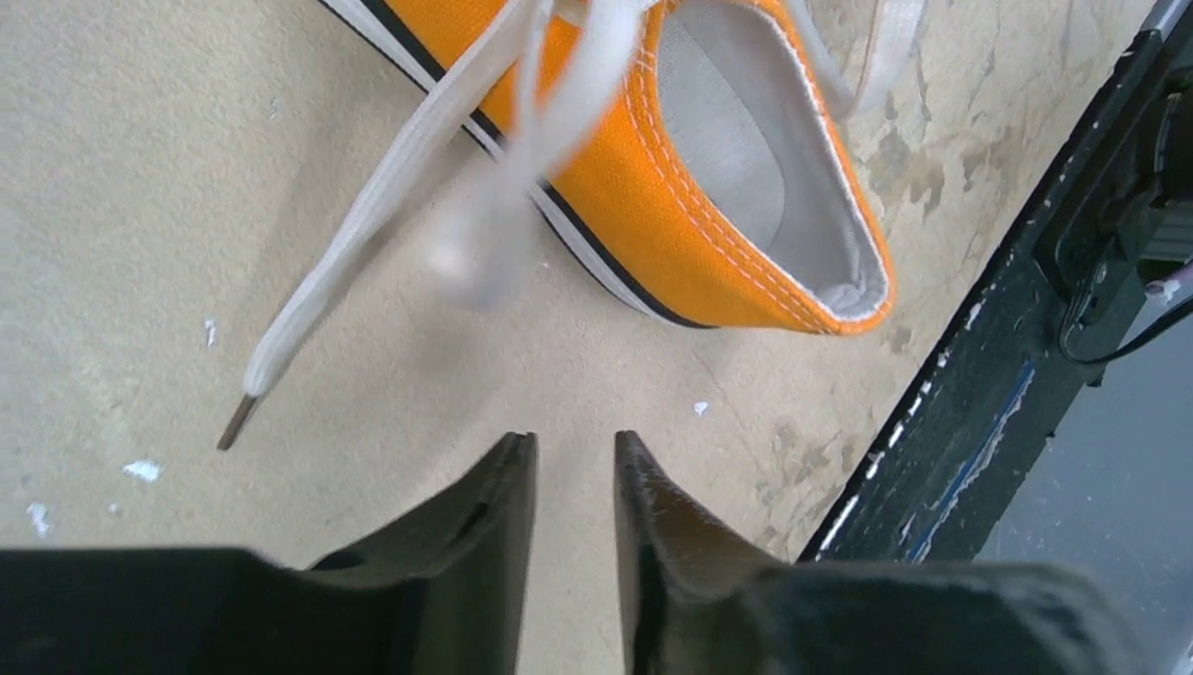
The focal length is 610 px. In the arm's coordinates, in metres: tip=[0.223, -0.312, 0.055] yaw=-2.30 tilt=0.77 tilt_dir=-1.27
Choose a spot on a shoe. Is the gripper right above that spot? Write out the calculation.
Shoe: at (677, 161)
Where the gripper would land: (517, 400)
Error right in the image ≈ 0.018 m
Error up in the image ≈ 0.067 m
Image right, in the arm's axes = (cos(yaw), sin(yaw)) = (cos(-2.30), sin(-2.30)) = (-0.666, -0.746)
Image up, in the arm's axes = (-sin(yaw), cos(yaw)) = (0.746, -0.666)
Move = error right × image right + error up × image up = 0.018 × (-0.666, -0.746) + 0.067 × (0.746, -0.666) = (0.038, -0.058) m
New position = tip + move = (0.223, -0.312) + (0.038, -0.058) = (0.261, -0.370) m
Length of the move = √(0.038² + (-0.058)²) = 0.069 m
Lined up (within 0.02 m)? 0.069 ≥ 0.02, so no
